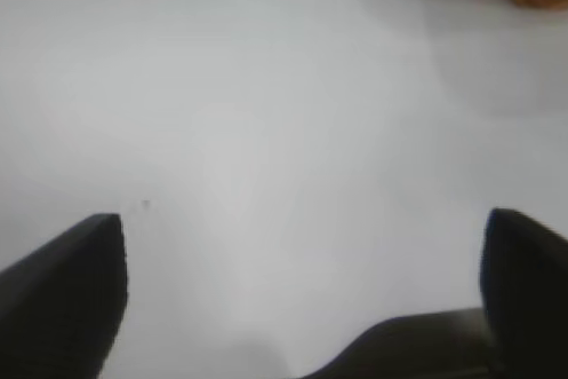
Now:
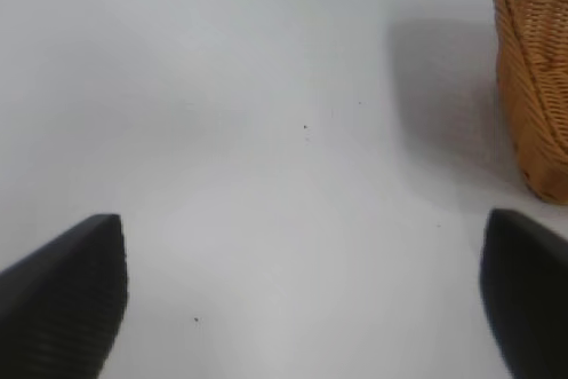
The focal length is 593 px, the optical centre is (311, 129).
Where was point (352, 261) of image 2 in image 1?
[310, 109]
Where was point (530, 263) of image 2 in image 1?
on the gripper
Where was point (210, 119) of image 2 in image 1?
out of view
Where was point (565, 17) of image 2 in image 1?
out of view
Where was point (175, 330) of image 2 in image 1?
[122, 213]
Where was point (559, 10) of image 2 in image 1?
out of view
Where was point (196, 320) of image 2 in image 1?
[145, 202]
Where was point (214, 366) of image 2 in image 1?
[172, 245]
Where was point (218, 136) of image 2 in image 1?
out of view
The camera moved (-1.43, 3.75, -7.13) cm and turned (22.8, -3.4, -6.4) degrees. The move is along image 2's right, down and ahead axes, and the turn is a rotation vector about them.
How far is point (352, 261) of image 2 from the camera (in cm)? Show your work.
Same point in image 1: (310, 109)
Lens distortion: small
With the camera's turn undone = (310, 109) rotated by (-22.8, 3.4, 6.4) degrees = (335, 357)
Disparity in y = 357 − 261 = 96 px
Pixels from centre = 357 − 129 = 228 px
Depth = (focal length × move down − pixels from centre × move ahead) ÷ disparity = (593 × 3.75 − 228 × (-7.13)) ÷ 96 = (2223.75 − (-1625.64)) ÷ 96 = 3849.39 ÷ 96 = 40.1 cm
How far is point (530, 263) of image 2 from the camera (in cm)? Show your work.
Same point in image 1: it moves with the camera, so can't triangulate
Depth ≈ 10.3 cm
